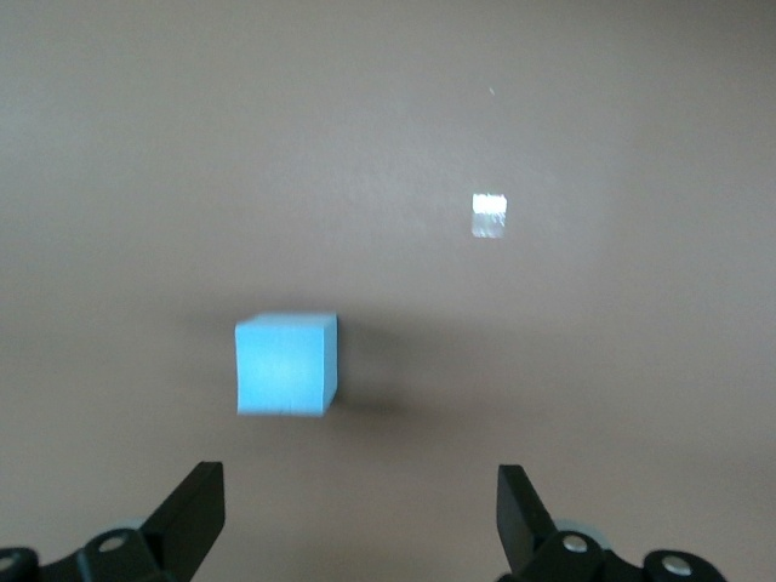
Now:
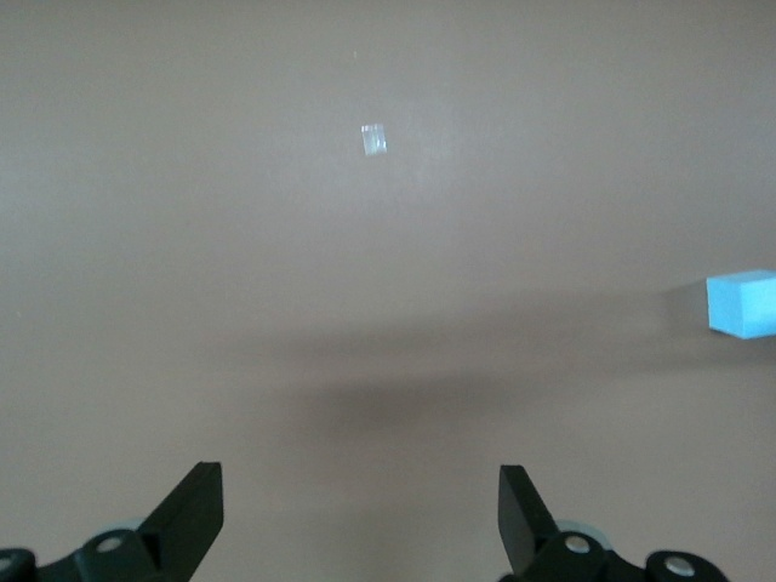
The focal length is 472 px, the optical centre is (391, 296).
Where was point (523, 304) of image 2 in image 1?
[631, 485]
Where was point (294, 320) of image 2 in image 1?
[309, 435]
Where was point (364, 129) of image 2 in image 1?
[478, 197]
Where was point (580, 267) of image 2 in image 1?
[722, 453]
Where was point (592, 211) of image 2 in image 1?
[760, 384]
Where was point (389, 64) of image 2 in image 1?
[538, 116]
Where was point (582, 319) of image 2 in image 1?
[705, 522]
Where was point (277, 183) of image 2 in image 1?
[333, 242]
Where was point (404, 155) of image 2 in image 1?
[524, 248]
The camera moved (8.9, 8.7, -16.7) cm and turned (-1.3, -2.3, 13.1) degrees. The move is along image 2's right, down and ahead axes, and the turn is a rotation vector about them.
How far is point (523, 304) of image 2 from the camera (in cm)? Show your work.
Same point in image 1: (631, 485)
Lens distortion: small
Without the rotation = (631, 485) rotated by (1.3, 2.3, -13.1) degrees = (690, 415)
Disparity in x = 690 - 523 = 167 px
Pixels from centre = 690 - 391 = 299 px
Depth = (focal length * move right - pixels from centre * move ahead) / disparity = (472 * 8.9 - 299 * (-16.7)) / 167 = (4200.8 - (-4993.3)) / 167 = 9194.1 / 167 = 55.1 cm
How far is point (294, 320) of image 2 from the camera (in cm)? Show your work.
Same point in image 1: (309, 435)
Lens distortion: small
Without the rotation = (309, 435) rotated by (1.3, 2.3, -13.1) degrees = (361, 436)
Disparity in y = 436 - 320 = 116 px
Pixels from centre = 436 - 296 = 140 px
Depth = (focal length * move down - pixels from centre * move ahead) / disparity = (472 * 8.7 - 140 * (-16.7)) / 116 = (4106.4 - (-2338)) / 116 = 6444.4 / 116 = 55.6 cm
